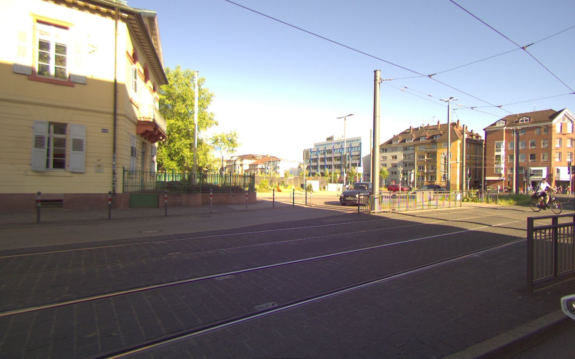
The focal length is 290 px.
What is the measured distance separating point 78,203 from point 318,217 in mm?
10665

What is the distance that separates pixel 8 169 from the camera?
38.8 feet

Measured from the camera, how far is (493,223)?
33.1 feet

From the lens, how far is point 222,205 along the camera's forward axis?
15597 millimetres

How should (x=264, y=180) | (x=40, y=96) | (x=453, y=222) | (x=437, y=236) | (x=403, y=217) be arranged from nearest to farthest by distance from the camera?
(x=437, y=236) < (x=453, y=222) < (x=403, y=217) < (x=40, y=96) < (x=264, y=180)

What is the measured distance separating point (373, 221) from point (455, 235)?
2904 mm

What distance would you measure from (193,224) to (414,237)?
654 centimetres

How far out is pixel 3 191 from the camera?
1177 centimetres

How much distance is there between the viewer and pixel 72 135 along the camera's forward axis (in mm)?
12857

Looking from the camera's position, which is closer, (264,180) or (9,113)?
(9,113)

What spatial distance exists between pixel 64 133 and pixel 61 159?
3.94 meters

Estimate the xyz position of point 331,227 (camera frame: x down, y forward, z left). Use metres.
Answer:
(1.31, 8.71, -1.24)

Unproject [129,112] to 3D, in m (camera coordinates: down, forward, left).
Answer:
(-3.47, 15.27, 8.29)

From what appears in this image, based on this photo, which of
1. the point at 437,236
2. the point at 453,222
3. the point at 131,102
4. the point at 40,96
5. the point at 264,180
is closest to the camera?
the point at 437,236

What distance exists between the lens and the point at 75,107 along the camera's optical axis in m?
13.0

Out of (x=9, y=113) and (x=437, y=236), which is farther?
(x=9, y=113)

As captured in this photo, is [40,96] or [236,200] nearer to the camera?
[40,96]

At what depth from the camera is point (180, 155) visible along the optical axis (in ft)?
176

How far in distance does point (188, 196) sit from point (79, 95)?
6483 millimetres

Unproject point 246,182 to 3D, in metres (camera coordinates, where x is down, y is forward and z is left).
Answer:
(0.07, 18.50, 2.71)

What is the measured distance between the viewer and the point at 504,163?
78.9 metres

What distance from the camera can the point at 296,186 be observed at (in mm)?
55669

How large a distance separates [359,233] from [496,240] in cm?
329
